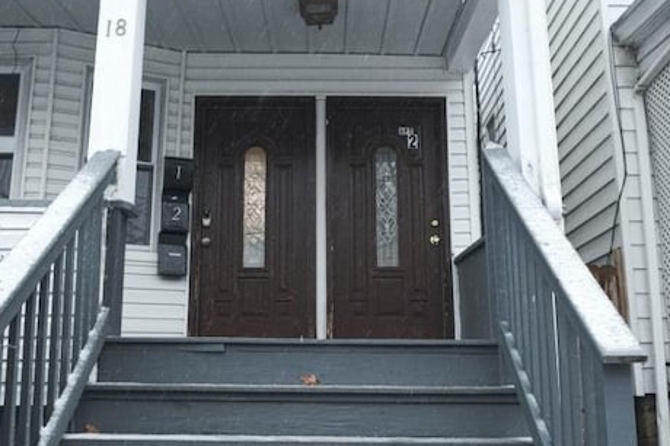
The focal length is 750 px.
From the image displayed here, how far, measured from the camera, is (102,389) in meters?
2.84

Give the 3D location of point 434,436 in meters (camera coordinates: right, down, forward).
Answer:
(0.38, 0.80, 2.82)

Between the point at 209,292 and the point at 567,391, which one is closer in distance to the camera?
the point at 567,391

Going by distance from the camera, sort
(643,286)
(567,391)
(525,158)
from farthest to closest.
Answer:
(643,286)
(525,158)
(567,391)

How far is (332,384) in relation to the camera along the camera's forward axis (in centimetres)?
315

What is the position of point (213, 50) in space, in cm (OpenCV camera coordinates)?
(-88, -125, 541)

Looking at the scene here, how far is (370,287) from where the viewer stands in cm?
522

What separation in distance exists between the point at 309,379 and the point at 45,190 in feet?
9.04

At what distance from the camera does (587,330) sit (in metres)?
1.97

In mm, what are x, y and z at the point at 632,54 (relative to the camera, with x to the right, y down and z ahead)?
(1847, -1043, 4675)

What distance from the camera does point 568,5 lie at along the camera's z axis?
17.9 ft

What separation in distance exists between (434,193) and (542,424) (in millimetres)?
3014

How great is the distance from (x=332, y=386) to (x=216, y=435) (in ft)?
1.55

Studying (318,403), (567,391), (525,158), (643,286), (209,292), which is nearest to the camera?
(567,391)

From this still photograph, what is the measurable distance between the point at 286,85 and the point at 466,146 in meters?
1.37

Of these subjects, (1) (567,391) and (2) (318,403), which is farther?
(2) (318,403)

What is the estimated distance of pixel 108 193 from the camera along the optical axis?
135 inches

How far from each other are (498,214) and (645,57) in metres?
2.01

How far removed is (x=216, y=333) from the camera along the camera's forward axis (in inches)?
202

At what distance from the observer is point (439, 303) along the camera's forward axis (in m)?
5.20

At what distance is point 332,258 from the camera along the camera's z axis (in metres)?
5.23

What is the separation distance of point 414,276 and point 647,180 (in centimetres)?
164

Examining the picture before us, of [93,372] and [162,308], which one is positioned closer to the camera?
[93,372]
